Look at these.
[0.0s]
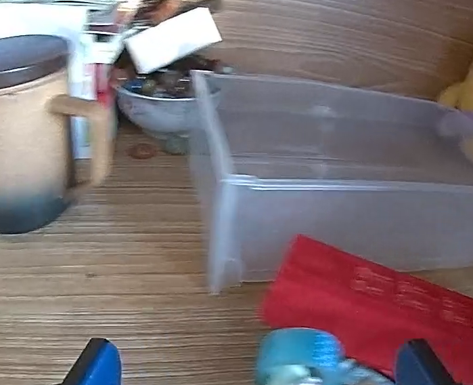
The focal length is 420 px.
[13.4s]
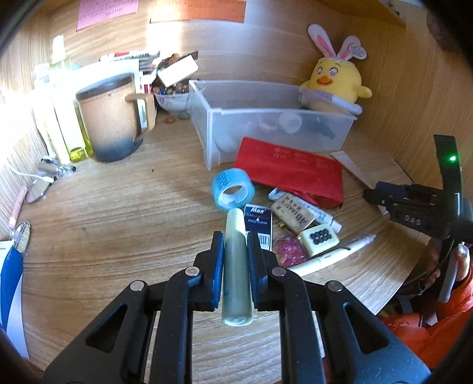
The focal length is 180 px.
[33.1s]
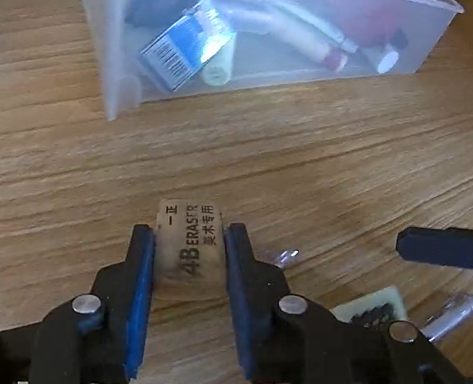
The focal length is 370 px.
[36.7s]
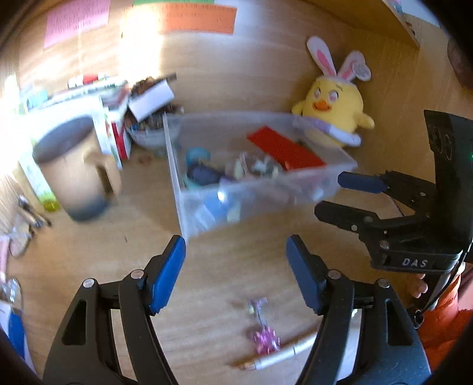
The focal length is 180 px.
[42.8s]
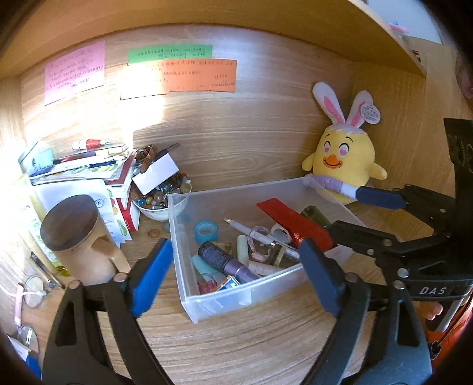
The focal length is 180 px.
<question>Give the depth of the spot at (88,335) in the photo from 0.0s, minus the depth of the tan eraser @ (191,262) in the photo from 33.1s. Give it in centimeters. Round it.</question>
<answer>8cm</answer>
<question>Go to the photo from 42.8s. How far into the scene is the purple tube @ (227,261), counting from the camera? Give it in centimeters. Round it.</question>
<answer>20cm</answer>
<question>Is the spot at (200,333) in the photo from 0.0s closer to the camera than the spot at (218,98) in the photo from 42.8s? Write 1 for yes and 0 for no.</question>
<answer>1</answer>
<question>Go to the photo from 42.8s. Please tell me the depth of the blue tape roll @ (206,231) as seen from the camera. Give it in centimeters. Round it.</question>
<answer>29cm</answer>
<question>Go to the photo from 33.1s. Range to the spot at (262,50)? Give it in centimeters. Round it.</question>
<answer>18cm</answer>
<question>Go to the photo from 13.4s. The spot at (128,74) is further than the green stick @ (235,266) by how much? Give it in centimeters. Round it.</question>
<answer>8cm</answer>
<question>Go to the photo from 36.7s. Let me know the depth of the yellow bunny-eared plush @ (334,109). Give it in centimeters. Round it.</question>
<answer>31cm</answer>
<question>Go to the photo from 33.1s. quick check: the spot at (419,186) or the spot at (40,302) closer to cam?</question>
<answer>the spot at (40,302)</answer>
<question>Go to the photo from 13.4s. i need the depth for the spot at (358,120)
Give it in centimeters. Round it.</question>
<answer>41cm</answer>
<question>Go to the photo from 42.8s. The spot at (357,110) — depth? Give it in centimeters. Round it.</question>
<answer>32cm</answer>
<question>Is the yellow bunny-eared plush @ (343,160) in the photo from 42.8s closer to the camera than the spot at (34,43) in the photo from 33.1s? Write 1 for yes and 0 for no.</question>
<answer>0</answer>
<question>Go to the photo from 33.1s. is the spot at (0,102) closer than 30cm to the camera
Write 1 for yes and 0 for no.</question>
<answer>1</answer>
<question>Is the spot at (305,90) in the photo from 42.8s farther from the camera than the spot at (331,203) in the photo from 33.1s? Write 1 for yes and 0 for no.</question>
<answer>1</answer>
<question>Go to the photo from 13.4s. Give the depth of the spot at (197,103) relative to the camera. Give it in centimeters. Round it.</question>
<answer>22cm</answer>
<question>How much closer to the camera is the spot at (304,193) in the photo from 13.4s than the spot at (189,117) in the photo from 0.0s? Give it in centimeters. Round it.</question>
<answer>16cm</answer>
